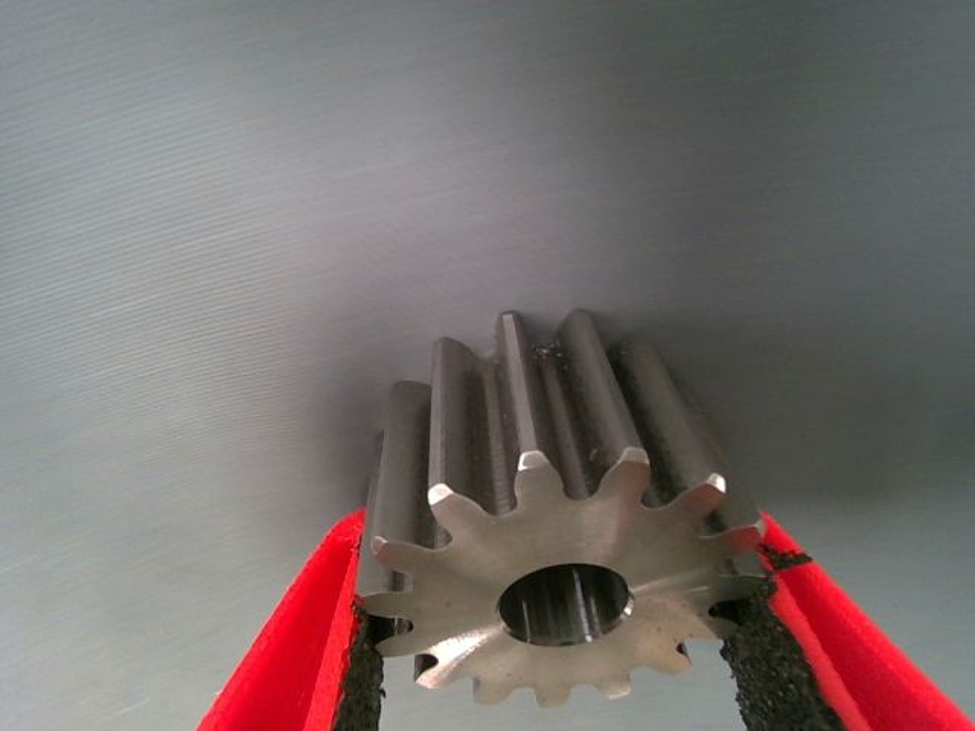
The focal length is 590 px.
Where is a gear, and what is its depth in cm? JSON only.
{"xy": [631, 585], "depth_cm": 7.0}
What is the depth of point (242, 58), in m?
0.064
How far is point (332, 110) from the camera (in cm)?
6.8
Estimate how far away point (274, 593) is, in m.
0.108
